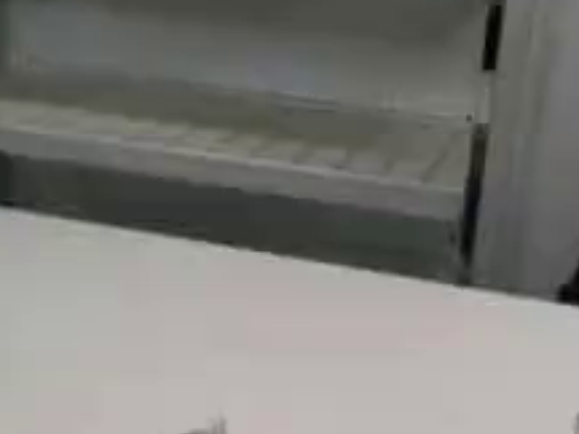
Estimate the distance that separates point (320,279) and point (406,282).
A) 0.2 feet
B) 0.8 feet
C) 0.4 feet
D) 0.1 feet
A) 0.2 feet
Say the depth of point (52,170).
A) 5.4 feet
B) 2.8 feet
A) 5.4 feet
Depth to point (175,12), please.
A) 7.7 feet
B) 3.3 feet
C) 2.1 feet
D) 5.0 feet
D) 5.0 feet
